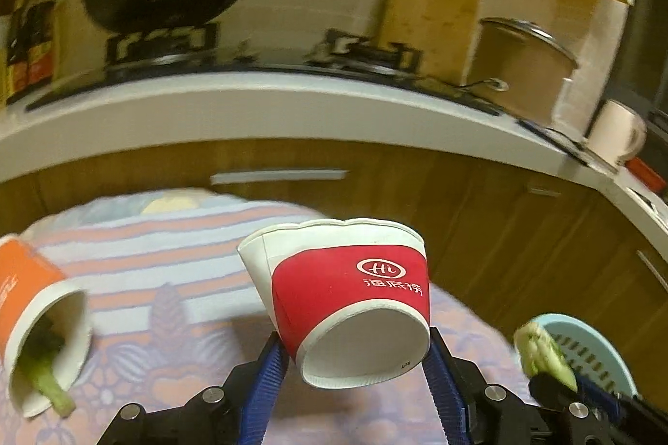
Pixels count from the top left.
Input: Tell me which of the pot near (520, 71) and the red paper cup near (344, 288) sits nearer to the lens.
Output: The red paper cup
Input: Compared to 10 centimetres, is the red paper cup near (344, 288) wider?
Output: No
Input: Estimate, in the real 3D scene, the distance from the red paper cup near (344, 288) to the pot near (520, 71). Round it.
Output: 68 centimetres
